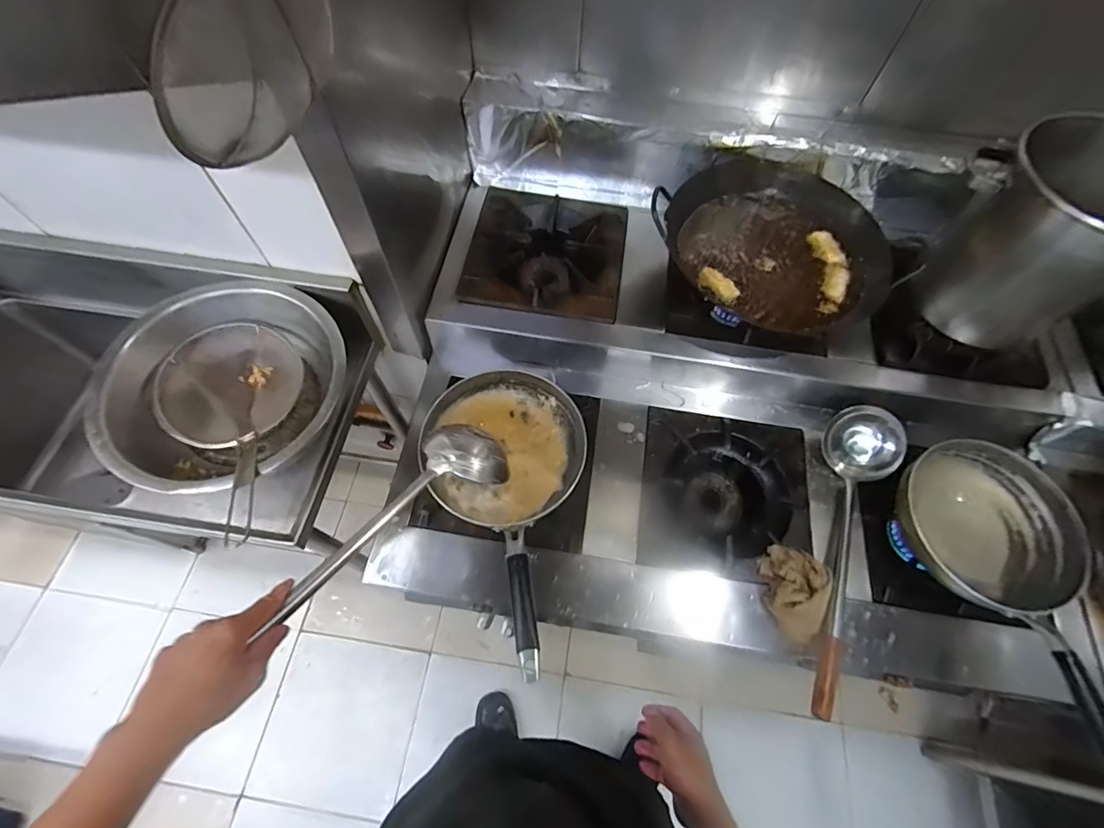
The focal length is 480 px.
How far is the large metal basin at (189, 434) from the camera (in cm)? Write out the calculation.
Edge pixels: (87, 392), (343, 392)
Physical size ≈ 40.6 cm
Size in pixels = 343 - 87 = 256 px
Distance from the camera = focal length · physical size / size in pixels = 480 · 40.6 / 256 = 76.1 cm
